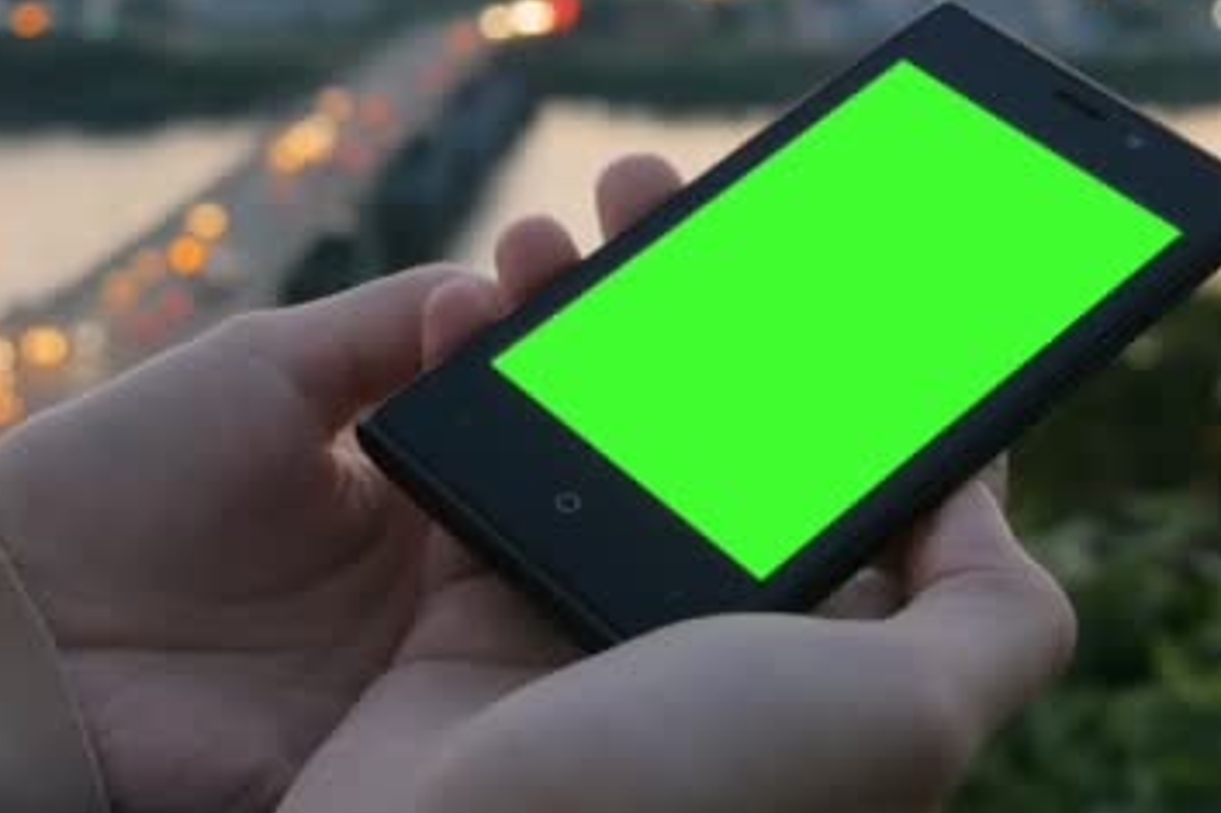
> the depth at the smartphone near (818, 337), in cm? Reply in plain English.
49.3 cm or so.
> camera to the surface at (752, 579) distance pls
Answer in cm. Reply in plain English.
Maybe 45.6 cm.
> the depth at the surface at (897, 423), in cm? Reply in plain English.
Somewhere near 47.4 cm.
> Camera distance of the surface at (904, 153), in cm? Reply in plain English.
I'd say 51.2 cm.
> The surface at (389, 517): less than 100 cm from camera?
yes
> I need the actual distance from the surface at (897, 423) to the smartphone near (818, 337), not the on-screen one. Answer in cm. Reply in plain English.
Approximately 2.4 cm.
